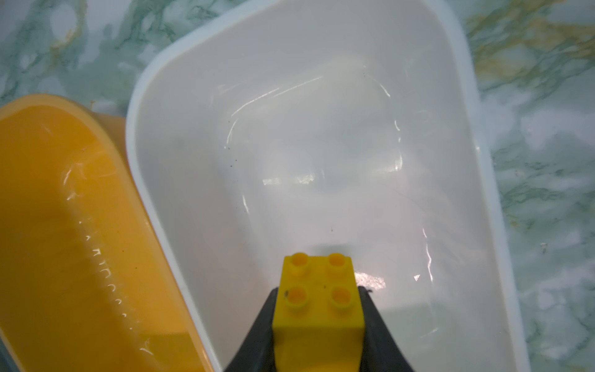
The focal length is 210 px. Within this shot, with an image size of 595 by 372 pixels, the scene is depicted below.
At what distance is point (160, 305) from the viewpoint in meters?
0.204

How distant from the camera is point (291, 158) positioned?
0.519 feet

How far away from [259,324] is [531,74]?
7.85 inches

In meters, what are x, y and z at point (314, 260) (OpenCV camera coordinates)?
(0.001, 0.032, 0.089)

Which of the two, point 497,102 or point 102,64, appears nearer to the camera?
point 497,102

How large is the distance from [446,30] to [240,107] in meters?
0.130

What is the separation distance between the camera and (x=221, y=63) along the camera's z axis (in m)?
0.108

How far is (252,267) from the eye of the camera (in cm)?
17.4

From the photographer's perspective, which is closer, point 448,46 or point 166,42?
point 448,46

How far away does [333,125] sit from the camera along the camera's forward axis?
0.150 metres

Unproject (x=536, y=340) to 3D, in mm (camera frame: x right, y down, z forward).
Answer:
(172, 115, 159)

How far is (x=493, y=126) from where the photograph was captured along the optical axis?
0.138 metres

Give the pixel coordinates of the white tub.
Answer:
(180, 180)

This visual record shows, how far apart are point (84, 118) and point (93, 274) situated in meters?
0.177

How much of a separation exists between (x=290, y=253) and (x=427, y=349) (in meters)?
0.129

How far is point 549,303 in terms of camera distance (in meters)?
0.153

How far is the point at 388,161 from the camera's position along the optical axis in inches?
5.84

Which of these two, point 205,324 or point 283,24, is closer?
point 283,24

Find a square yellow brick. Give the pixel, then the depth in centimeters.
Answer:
[318, 309], 7.3 centimeters
